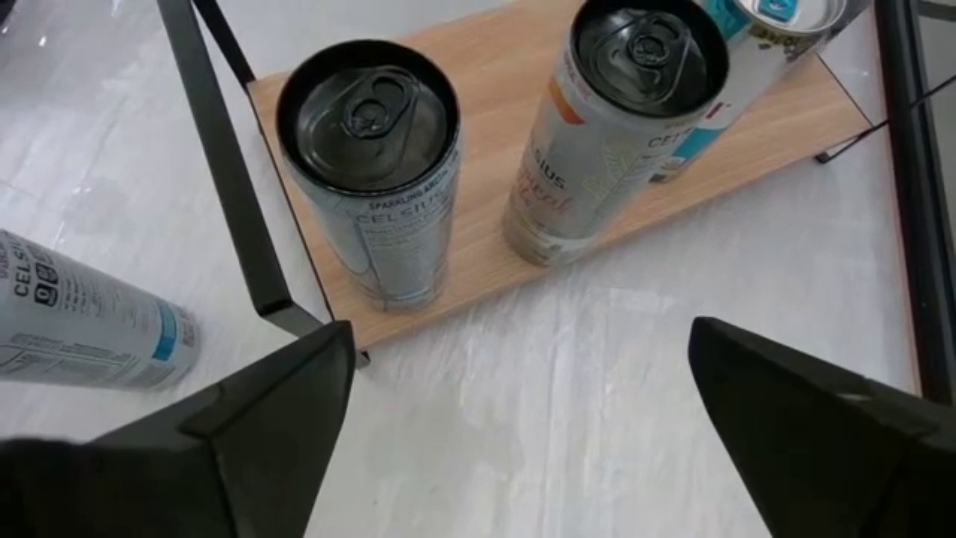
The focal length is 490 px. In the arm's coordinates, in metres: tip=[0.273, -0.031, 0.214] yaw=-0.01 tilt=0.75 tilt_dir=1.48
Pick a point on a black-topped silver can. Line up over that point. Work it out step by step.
Black-topped silver can: at (366, 114)
Spot straight below the gripper: (466, 428)
Error right in the image ≈ -0.043 m
Error up in the image ≈ 0.075 m
Image right, in the arm's axes = (cos(yaw), sin(yaw)) = (cos(-0.01), sin(-0.01)) = (1.000, -0.010)
Image up, in the arm's axes = (-sin(yaw), cos(yaw)) = (0.010, 1.000)
Move = error right × image right + error up × image up = -0.043 × (1.000, -0.010) + 0.075 × (0.010, 1.000) = (-0.042, 0.075) m
New position = tip + move = (0.273, -0.031) + (-0.042, 0.075) = (0.231, 0.044) m
Length of the move = √((-0.042)² + 0.075²) = 0.086 m
Lined up already (within 0.02 m)? 0.086 ≥ 0.02, so no
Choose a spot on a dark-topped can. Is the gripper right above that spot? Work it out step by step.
Dark-topped can: at (638, 76)
Spot straight below the gripper: (466, 428)
Error right in the image ≈ 0.043 m
Error up in the image ≈ 0.095 m
Image right, in the arm's axes = (cos(yaw), sin(yaw)) = (cos(-0.01), sin(-0.01)) = (1.000, -0.010)
Image up, in the arm's axes = (-sin(yaw), cos(yaw)) = (0.010, 1.000)
Move = error right × image right + error up × image up = 0.043 × (1.000, -0.010) + 0.095 × (0.010, 1.000) = (0.044, 0.095) m
New position = tip + move = (0.273, -0.031) + (0.044, 0.095) = (0.317, 0.064) m
Length of the move = √(0.044² + 0.095²) = 0.105 m
Lined up (within 0.02 m)? 0.105 ≥ 0.02, so no
